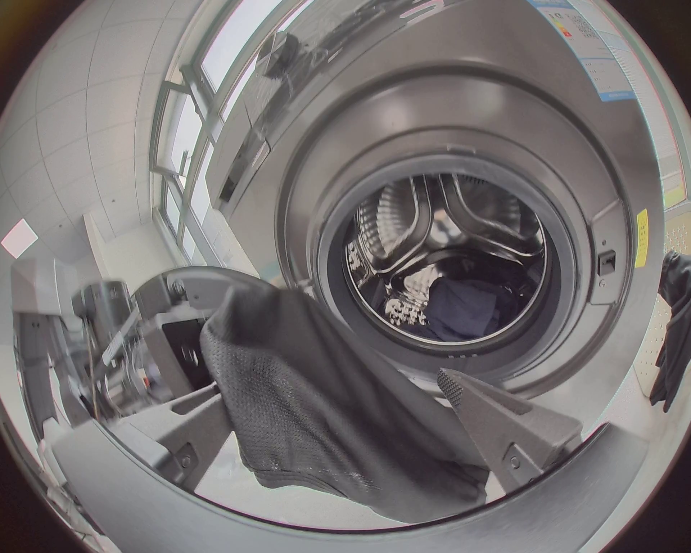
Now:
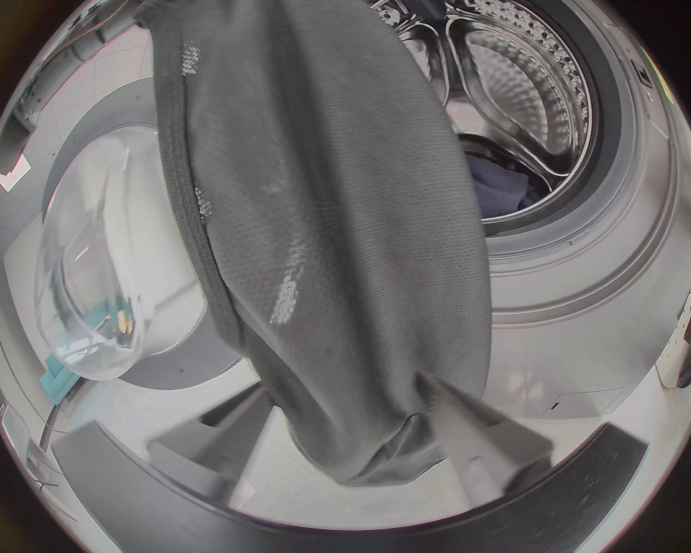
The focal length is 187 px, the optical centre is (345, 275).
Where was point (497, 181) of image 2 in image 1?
[472, 307]
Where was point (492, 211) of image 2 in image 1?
[467, 334]
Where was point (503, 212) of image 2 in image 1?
[474, 337]
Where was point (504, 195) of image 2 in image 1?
[475, 323]
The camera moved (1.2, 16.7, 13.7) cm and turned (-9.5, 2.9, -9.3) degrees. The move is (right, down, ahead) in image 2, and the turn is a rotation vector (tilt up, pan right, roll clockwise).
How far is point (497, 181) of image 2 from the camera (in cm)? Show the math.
Same point in image 1: (472, 307)
Lens distortion: too large to triangulate
Depth ≈ 18.5 cm
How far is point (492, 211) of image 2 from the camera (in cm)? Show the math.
Same point in image 1: (467, 334)
Lens distortion: too large to triangulate
Depth ≈ 18.4 cm
